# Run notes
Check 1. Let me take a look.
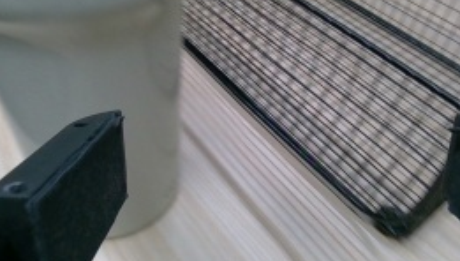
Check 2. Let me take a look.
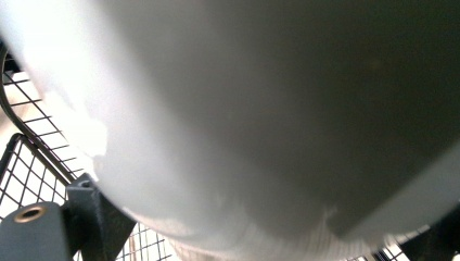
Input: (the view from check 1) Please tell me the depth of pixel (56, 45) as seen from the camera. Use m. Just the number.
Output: 0.121
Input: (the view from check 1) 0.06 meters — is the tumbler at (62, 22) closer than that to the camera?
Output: no
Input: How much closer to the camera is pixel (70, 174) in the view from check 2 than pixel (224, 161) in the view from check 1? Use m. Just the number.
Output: 0.079
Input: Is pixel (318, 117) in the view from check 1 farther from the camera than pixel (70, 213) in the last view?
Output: yes
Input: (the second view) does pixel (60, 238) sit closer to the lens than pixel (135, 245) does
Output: yes
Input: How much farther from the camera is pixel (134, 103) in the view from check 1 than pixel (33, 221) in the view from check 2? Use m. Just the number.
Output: 0.098
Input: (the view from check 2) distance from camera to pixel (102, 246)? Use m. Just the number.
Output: 0.068
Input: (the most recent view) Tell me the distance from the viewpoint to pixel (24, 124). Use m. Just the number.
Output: 0.141
